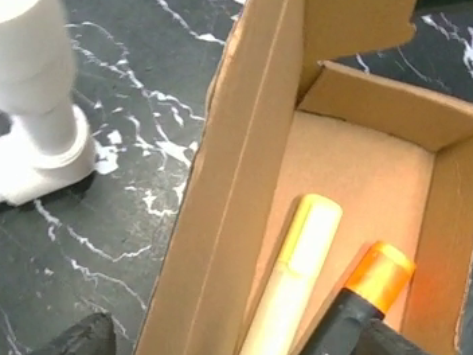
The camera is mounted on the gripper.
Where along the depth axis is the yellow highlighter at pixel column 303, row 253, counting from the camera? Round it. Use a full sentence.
The yellow highlighter at pixel column 303, row 253 appears at a camera distance of 0.30 m.

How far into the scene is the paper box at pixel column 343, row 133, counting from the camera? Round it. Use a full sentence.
Looking through the camera, the paper box at pixel column 343, row 133 is about 0.33 m away.

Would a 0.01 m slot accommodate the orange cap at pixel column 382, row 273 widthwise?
No.

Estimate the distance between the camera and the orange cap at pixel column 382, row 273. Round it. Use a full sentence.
The camera's distance to the orange cap at pixel column 382, row 273 comes out to 0.31 m.

